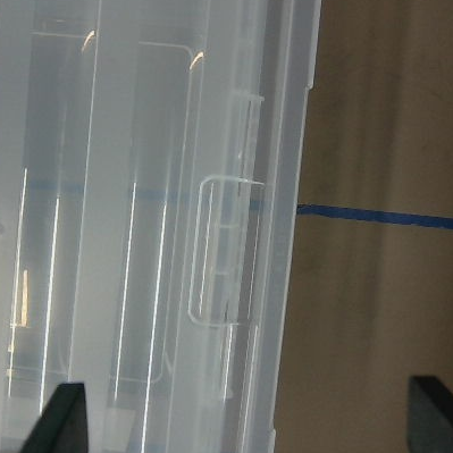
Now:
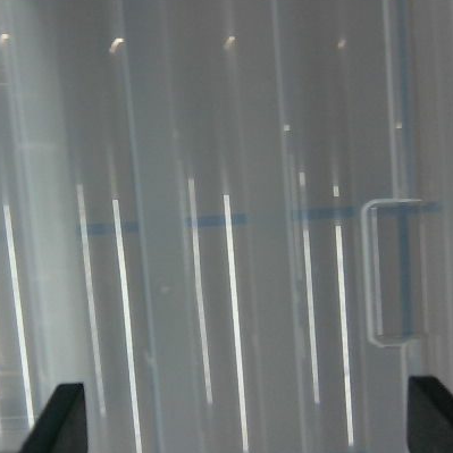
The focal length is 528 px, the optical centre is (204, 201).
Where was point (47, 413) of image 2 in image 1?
on the gripper
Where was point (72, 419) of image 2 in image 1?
on the gripper
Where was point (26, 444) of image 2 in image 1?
on the gripper
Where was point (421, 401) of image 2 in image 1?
on the gripper
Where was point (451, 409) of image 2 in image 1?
on the gripper
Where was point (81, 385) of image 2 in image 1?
on the gripper
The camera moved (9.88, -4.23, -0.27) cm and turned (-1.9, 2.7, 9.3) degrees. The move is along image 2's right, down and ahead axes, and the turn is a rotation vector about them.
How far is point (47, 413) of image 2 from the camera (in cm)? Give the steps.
Same point in image 1: it moves with the camera, so can't triangulate
Depth by eye ≈ 12.7 cm
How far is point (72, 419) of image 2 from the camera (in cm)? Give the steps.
Same point in image 1: it moves with the camera, so can't triangulate
Depth by eye ≈ 13.1 cm
